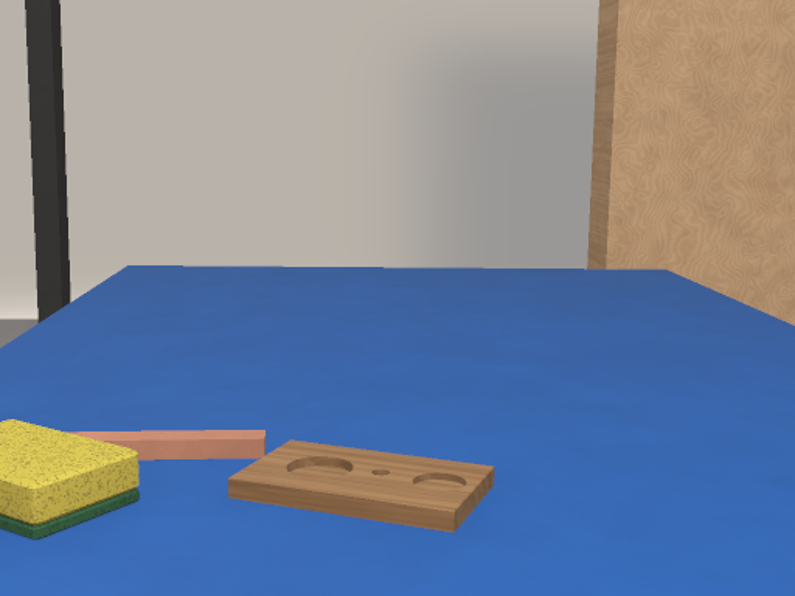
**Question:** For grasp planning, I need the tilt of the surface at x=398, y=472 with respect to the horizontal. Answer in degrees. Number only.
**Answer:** 0

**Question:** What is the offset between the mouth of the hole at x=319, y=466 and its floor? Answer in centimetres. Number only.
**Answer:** 0.5

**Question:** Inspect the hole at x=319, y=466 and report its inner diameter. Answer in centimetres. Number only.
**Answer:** 3.4

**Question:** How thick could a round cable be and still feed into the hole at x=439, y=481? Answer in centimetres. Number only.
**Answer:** 2.6

